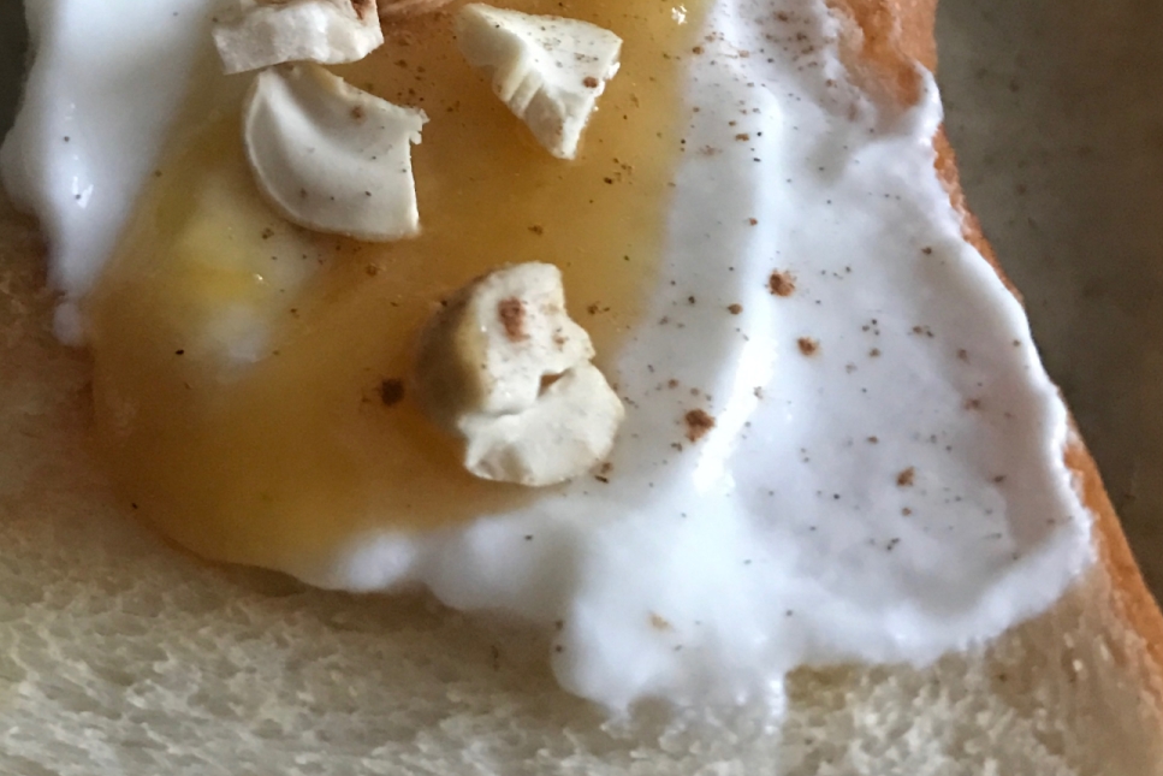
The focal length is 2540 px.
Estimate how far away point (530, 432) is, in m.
0.157
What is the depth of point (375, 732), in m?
0.164
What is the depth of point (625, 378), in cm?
16.3
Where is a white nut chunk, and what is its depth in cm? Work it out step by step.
Location: (515, 378)
Edges: (464, 286), (570, 477)
Apparent span = √((570 − 464)² + (477 − 286)²) = 218 px
True span ≈ 1.4 cm
Depth = focal length × true span ÷ apparent span = 2540 × 1.4 ÷ 218 = 16.3 cm
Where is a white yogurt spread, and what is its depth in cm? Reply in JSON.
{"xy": [772, 161], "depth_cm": 17.1}
